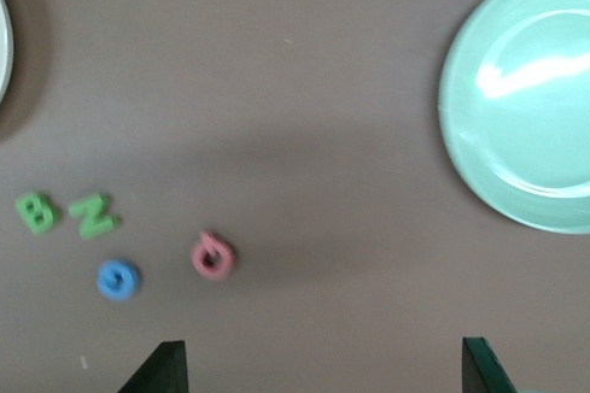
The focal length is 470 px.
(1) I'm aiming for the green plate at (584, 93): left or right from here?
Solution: Looks like right.
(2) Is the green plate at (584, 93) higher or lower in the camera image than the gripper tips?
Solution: In the camera image, the green plate at (584, 93) appears higher than the gripper tips.
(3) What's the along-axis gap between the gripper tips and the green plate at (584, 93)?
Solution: 0.204 meters ahead.
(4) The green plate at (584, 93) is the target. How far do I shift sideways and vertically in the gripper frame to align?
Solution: Go 0.189 meters right and 0.101 meters up.
